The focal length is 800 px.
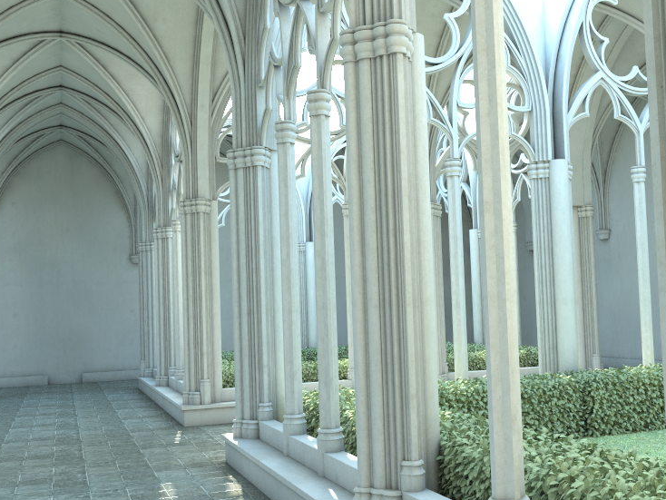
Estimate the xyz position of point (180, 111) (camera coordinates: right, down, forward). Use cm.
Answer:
(-276, -251, 1485)

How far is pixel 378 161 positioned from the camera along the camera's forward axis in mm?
6090

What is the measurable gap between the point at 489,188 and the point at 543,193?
25.2ft

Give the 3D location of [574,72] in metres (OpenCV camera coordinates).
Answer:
(5.14, -3.78, 16.92)

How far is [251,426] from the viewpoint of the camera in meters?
10.2

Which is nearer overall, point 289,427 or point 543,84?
point 289,427

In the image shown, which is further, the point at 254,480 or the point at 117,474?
the point at 117,474

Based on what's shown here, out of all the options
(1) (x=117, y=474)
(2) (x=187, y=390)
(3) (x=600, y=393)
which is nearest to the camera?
(1) (x=117, y=474)

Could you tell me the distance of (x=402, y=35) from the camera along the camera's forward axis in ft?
19.8

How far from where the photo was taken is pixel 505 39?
39.4 ft

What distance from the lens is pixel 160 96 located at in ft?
61.2

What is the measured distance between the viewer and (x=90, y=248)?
2659 cm

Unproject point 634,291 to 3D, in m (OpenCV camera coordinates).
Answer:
(8.48, 1.17, 22.14)

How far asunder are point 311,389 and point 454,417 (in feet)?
27.0

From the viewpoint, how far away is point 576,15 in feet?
40.3

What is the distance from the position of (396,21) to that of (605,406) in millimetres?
6948

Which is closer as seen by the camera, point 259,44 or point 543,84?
point 259,44

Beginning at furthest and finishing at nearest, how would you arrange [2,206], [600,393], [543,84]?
1. [2,206]
2. [543,84]
3. [600,393]

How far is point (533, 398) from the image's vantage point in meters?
10.4

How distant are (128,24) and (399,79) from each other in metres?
9.82

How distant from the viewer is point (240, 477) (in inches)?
375

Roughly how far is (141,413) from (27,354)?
1063cm

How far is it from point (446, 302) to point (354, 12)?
24.8 meters
